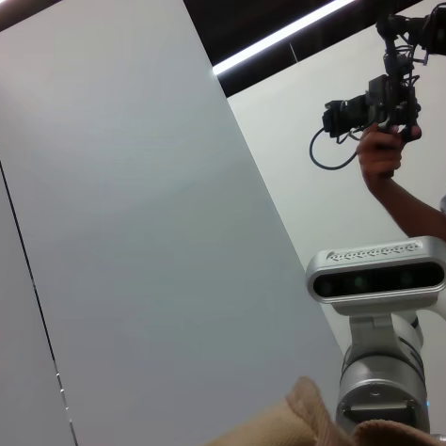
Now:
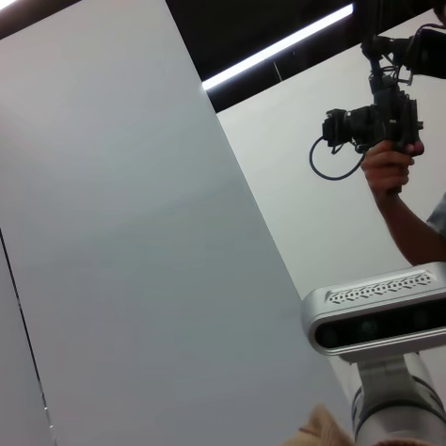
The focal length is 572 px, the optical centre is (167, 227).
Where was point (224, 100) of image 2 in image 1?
[236, 83]
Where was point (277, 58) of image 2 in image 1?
[292, 39]
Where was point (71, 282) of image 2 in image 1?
[84, 264]
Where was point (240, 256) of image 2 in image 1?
[249, 238]
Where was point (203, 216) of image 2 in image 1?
[213, 199]
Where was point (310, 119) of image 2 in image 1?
[325, 100]
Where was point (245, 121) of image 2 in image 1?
[259, 104]
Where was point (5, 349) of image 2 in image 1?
[20, 329]
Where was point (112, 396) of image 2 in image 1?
[124, 374]
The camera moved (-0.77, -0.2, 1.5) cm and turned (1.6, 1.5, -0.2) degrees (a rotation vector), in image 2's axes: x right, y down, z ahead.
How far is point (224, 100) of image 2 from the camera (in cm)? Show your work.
Match in image 1: (236, 83)
Lens distortion: small
Corrected for the turn = (236, 83) rotated by (-1.6, -1.5, 0.2) degrees = (221, 100)
Parallax in x = 221 - 224 = -3 px, too small to triangulate
Depth ≈ 394.6 cm
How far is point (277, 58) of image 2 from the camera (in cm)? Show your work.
Match in image 1: (292, 39)
Lens distortion: small
Corrected for the turn = (292, 39) rotated by (-1.6, -1.5, 0.2) degrees = (276, 58)
Parallax in x = 276 - 277 = -1 px, too small to triangulate
Depth ≈ 389.0 cm
